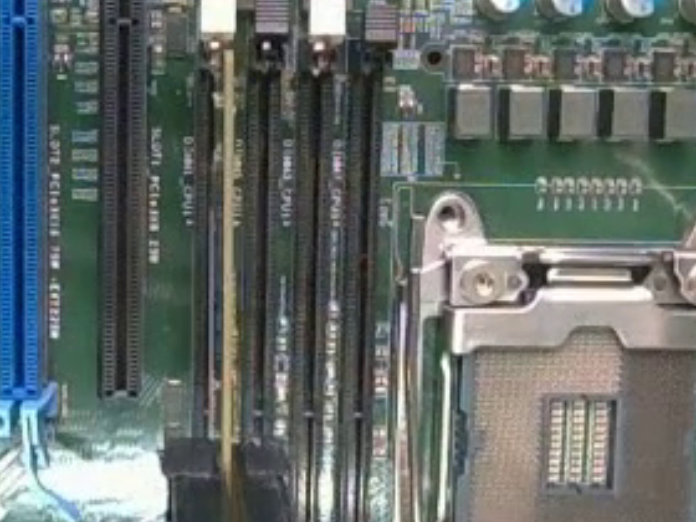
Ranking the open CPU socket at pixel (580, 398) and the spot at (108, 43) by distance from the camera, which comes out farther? Farther: the open CPU socket at pixel (580, 398)
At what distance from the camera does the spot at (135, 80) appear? It's roughly 18.5 centimeters from the lens.
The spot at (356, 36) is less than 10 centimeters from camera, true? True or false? False.
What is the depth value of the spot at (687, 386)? The spot at (687, 386) sits about 22.0 centimeters away.
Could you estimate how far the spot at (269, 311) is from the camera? The spot at (269, 311) sits about 20.2 centimeters away.
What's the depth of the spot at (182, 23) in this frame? Roughly 19.2 centimeters from the viewpoint.
